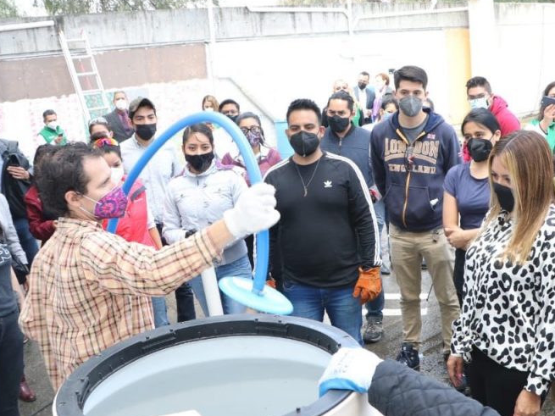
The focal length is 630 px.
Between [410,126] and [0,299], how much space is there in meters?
2.63

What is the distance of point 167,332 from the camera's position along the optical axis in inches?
75.9

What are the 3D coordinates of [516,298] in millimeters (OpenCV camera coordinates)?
(902, 342, 2308)

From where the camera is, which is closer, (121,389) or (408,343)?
(121,389)

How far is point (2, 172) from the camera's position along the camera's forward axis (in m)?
5.71

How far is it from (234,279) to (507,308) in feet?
3.42

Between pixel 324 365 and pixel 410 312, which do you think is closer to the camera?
pixel 324 365

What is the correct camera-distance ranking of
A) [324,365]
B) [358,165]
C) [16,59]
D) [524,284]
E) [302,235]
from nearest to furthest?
[324,365], [524,284], [302,235], [358,165], [16,59]

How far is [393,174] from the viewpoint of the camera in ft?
13.7

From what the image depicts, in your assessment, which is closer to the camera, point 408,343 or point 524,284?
point 524,284

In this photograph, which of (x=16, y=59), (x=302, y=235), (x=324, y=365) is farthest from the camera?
(x=16, y=59)

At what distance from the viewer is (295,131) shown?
3.58 m

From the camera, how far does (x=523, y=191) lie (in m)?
2.34

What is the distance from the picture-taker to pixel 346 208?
11.5ft

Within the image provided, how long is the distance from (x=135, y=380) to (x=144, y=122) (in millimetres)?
3461

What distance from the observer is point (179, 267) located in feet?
6.05

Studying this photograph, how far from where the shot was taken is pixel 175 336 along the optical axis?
194 centimetres

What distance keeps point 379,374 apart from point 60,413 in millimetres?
757

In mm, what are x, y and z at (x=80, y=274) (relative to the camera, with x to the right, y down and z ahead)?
(-634, 214, 2085)

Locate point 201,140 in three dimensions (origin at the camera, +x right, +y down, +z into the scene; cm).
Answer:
(-46, -42, 394)

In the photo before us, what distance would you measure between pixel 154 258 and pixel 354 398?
0.75 m

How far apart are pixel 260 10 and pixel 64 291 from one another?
11519mm

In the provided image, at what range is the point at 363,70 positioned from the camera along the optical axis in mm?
14014
